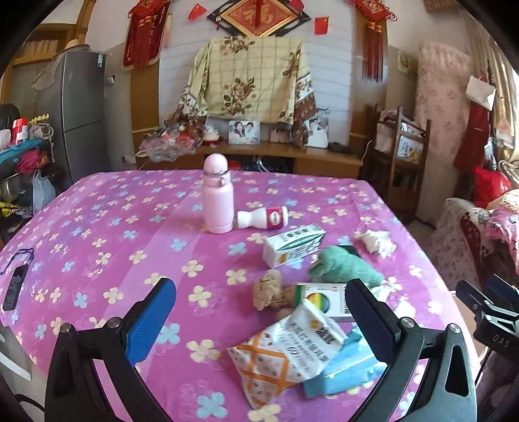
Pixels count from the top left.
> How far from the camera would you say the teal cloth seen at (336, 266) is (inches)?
9.4 inches
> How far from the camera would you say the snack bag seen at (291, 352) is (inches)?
7.2 inches
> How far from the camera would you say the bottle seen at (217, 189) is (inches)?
14.8 inches
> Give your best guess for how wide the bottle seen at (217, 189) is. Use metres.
0.063 metres
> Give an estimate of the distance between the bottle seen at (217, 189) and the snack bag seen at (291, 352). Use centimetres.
30.4 centimetres
